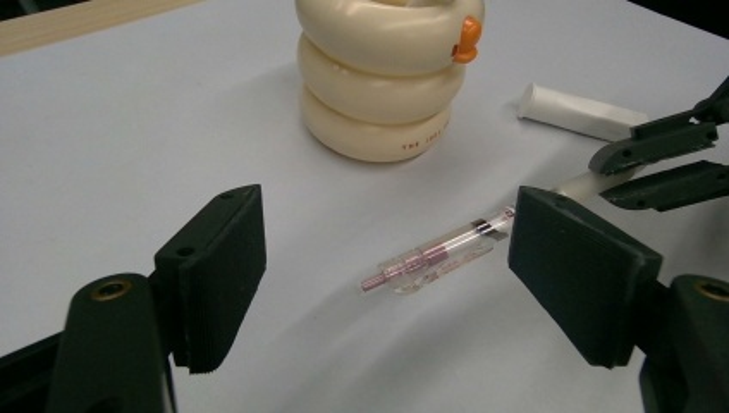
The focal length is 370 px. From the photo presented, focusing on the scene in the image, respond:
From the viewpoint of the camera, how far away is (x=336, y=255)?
203 mm

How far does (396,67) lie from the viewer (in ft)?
0.602

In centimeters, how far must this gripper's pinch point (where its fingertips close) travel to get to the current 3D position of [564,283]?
4.6

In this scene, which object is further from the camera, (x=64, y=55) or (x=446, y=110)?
(x=64, y=55)

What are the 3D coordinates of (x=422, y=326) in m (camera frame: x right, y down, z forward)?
(0.029, 0.060, 0.184)

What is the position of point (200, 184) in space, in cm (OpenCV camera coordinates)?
(-9.7, -1.2, 22.3)

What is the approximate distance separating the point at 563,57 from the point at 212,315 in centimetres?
39.0

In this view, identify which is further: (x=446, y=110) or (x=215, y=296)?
(x=446, y=110)

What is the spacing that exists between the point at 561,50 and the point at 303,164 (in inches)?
11.30

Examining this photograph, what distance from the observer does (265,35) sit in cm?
32.8

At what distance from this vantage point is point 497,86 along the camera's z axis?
1.026 feet

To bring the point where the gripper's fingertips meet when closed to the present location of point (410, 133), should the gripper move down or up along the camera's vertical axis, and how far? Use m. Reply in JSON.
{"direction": "up", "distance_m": 0.050}

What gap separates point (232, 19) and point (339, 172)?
20.7cm

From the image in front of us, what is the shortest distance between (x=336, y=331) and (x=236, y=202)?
0.107 m

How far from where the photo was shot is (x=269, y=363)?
0.546 feet

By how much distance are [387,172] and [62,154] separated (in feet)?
0.663

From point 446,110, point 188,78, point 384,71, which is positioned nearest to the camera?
point 384,71

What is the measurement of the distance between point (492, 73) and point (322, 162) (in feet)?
0.606

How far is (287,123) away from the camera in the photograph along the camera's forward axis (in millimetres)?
262

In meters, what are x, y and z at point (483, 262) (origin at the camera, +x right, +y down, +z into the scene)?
(0.068, 0.032, 0.209)

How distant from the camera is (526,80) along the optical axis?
1.062 ft

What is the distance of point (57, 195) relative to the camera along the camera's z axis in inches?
8.22

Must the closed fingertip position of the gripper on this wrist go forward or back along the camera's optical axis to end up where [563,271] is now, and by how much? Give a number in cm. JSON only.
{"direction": "back", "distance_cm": 2.7}

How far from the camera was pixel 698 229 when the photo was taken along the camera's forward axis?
23.9 centimetres

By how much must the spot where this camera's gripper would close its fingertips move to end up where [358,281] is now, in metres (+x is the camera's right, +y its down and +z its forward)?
(-0.013, 0.033, 0.082)

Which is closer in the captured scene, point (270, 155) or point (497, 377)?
point (497, 377)

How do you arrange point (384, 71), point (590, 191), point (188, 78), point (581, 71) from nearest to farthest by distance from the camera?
point (590, 191) → point (384, 71) → point (188, 78) → point (581, 71)
